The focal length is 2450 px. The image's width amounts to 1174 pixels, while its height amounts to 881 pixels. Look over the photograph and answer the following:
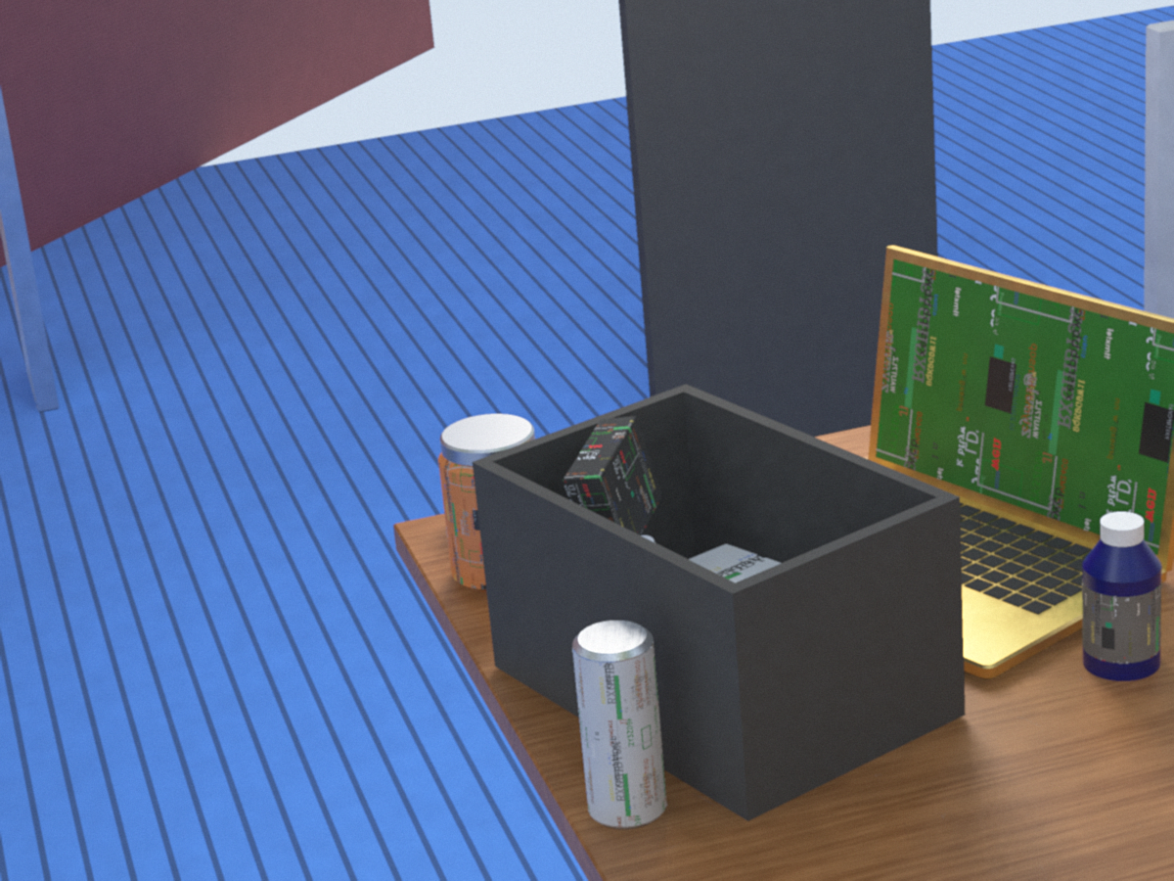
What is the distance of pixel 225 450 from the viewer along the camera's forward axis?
4.562 m

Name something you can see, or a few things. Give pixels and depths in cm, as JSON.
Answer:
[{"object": "laptop", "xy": [1023, 436], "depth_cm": 197.1}, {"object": "bottle", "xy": [1121, 602], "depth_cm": 173.5}]

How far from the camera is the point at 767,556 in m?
1.852

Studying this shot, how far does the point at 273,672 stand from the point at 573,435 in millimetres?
2004

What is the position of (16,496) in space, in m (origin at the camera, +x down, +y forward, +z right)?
(0.102, 4.446, -1.038)

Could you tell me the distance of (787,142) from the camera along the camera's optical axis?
13.227ft

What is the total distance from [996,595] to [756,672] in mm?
340

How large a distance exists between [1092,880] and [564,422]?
3.052 metres

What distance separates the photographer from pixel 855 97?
404.0cm

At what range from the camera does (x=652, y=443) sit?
1873mm

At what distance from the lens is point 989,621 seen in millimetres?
1830

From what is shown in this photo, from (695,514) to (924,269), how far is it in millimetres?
299

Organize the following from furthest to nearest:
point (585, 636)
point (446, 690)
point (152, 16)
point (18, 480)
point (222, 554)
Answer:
point (152, 16), point (18, 480), point (222, 554), point (446, 690), point (585, 636)

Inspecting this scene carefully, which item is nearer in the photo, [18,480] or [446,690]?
[446,690]

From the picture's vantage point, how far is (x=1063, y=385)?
1932 millimetres

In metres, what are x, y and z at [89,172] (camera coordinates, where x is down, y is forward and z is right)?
(-0.649, 5.929, -1.206)

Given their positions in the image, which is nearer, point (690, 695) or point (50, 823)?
point (690, 695)

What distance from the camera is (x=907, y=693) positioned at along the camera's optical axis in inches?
66.42
